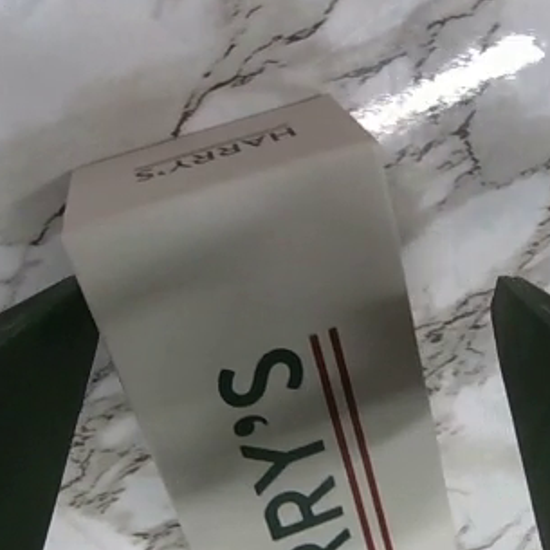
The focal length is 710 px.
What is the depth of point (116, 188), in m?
0.130
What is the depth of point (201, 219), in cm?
12.1
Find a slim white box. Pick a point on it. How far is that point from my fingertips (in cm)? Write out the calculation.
Where the fingertips would meet: pixel (295, 292), depth: about 14.9 cm
Slim white box: pixel (235, 253), depth: about 12.4 cm
Ahead = object depth - fingertip depth = 12.4 - 14.9 = -2.5 cm
Right of the fingertips: about -1.0 cm
Down from the fingertips: about -1.0 cm
Total distance = sqrt(ahead^2 + right^2 + down^2) = sqrt((-2.5)^2 + (-1.0)^2 + (-1.0)^2) = 2.9 cm
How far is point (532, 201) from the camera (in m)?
0.177
